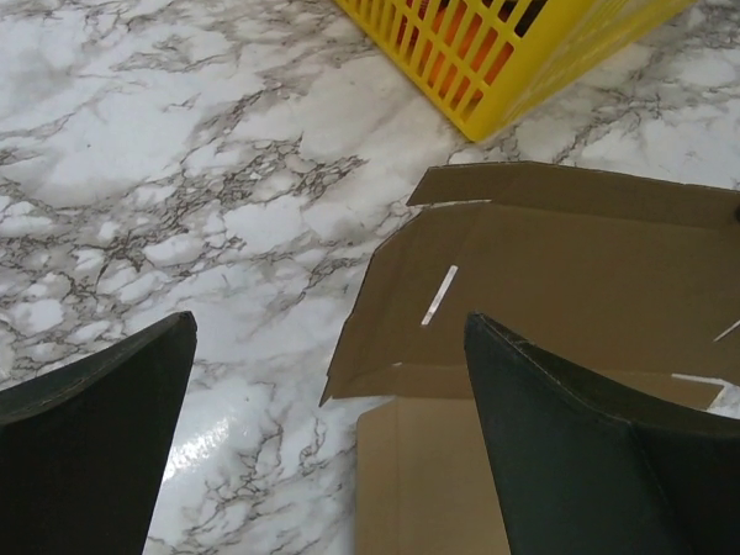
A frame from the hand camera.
- What's the horizontal direction, as seen in this image, that the yellow basket at x=489, y=36 should be moved to line up with the gripper?
- Left.
- Assuming the box at x=580, y=258 does not move, does the gripper need to slide leftward to line up with it?
- No.
- Which vertical direction in the frame gets the yellow basket at x=489, y=36 over to the box at x=580, y=258?
- Down.
